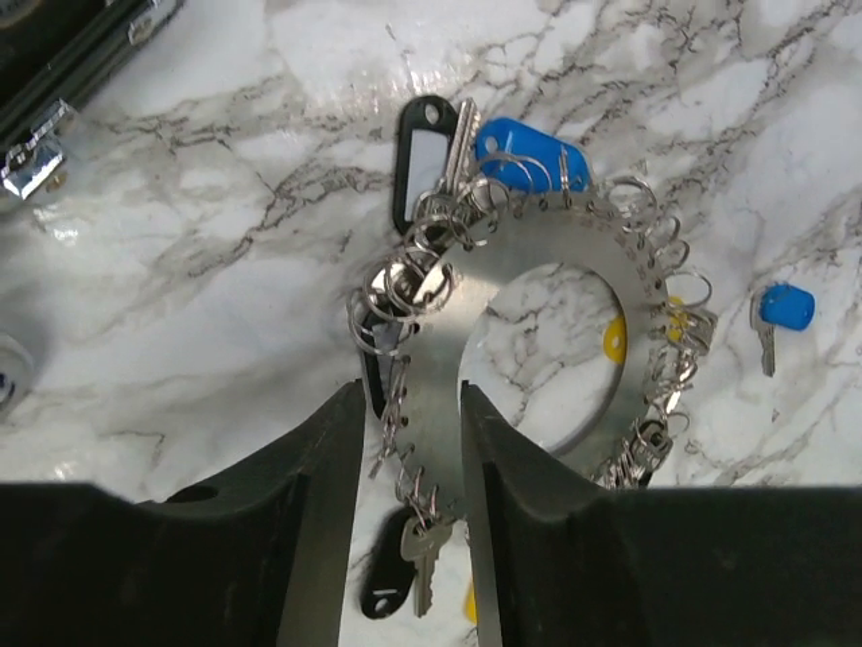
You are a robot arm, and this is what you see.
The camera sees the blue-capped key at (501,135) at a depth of 18.7 cm.
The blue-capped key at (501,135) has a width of 2.2 cm.
